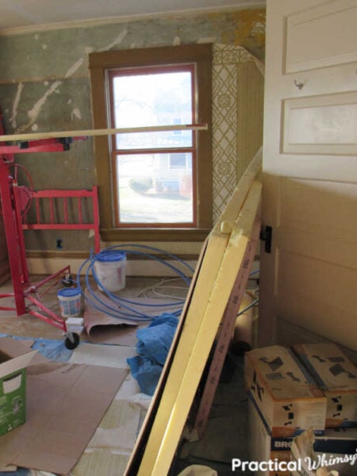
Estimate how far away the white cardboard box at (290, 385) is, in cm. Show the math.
Opposite edges: (262, 347), (305, 429)
True size ≈ 32.6 cm
Size in pixels = sqrt((305 - 262)^2 + (429 - 347)^2) = 93 px
Focal length ≈ 430 px
Distance from the camera = focal length * true size / size in pixels = 430 * 32.6 / 93 = 150.7 cm
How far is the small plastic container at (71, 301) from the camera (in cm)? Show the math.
Opposite edges: (70, 287), (70, 317)
True size ≈ 24.0 cm
Size in pixels = 317 - 287 = 30 px
Distance from the camera = focal length * true size / size in pixels = 430 * 24.0 / 30 = 344.0 cm
